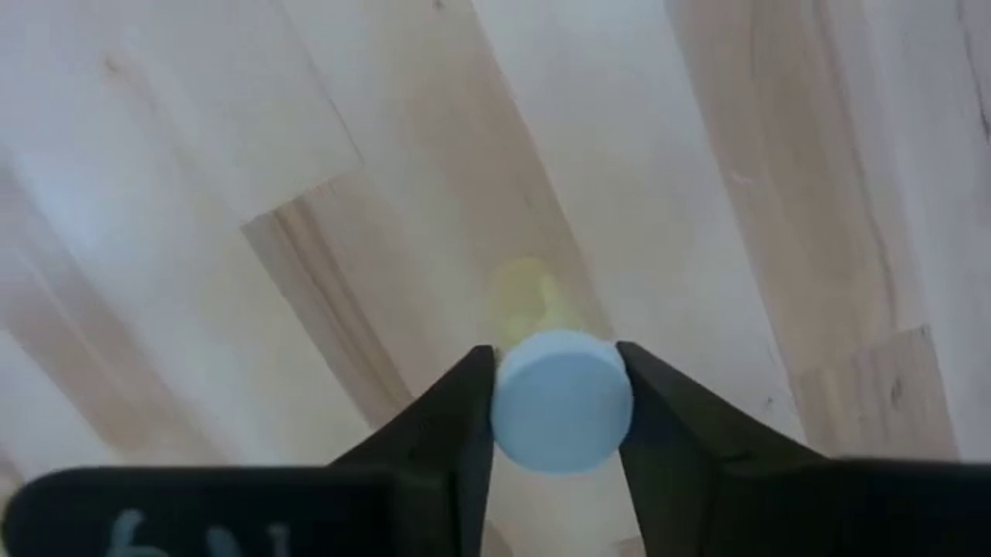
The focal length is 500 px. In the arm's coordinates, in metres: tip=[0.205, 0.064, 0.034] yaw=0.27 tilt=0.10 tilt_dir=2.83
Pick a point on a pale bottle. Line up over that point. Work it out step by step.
Pale bottle: pixel (561, 398)
Going straight down, the gripper lands at: (548, 365)
Offset right in the picture ≈ 0.002 m
Offset up in the picture ≈ 0.006 m, ignoring height (the point only appears below the landing spot because of the viewpoint)
Picture right, in the arm's axes = (cos(yaw), sin(yaw)) = (cos(0.27), sin(0.27)) = (0.964, 0.267)
Picture up, in the arm's axes = (-sin(yaw), cos(yaw)) = (-0.267, 0.964)
Move = offset right · picture right + offset up · picture up = 0.002 · (0.964, 0.267) + 0.006 · (-0.267, 0.964) = (0.000, 0.006) m
Goal = tip + move = (0.205, 0.064) + (0.000, 0.006) = (0.205, 0.070) m
Length of the move = √(0.000² + 0.006²) = 0.006 m
Lined up before the move (within 0.02 m)? 0.006 < 0.02, so yes
